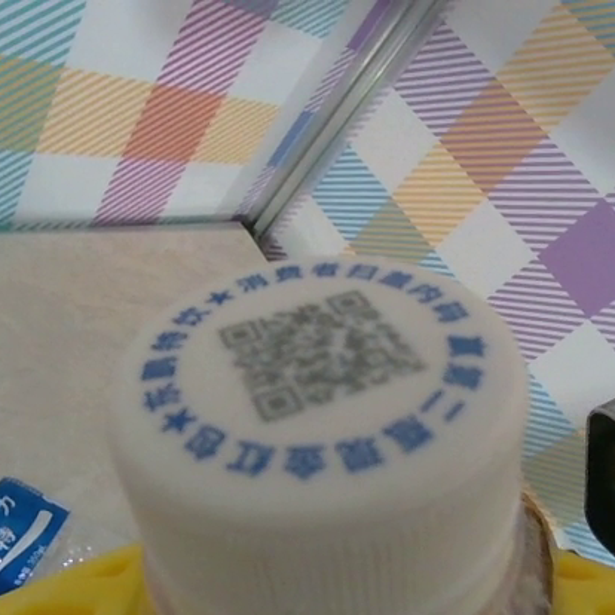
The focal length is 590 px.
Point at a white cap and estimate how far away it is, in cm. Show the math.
Position in the image: (317, 431)
Opposite edges: (119, 469), (519, 469)
Span in the image = 519 - 119 = 400 px
Real span: about 4.0 cm
Distance = focal length * real span / span in the image = 590 * 4.0 / 400 = 5.9 cm
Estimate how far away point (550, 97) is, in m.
0.592
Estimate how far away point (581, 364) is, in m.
0.628
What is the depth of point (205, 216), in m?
0.756
